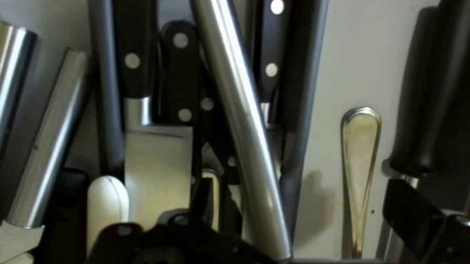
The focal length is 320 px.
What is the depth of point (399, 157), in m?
0.225
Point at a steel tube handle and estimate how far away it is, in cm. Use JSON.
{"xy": [246, 141], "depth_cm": 18.3}
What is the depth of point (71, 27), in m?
0.174
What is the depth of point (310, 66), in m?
0.185
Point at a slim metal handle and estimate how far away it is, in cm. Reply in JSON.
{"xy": [361, 146], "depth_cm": 22.1}
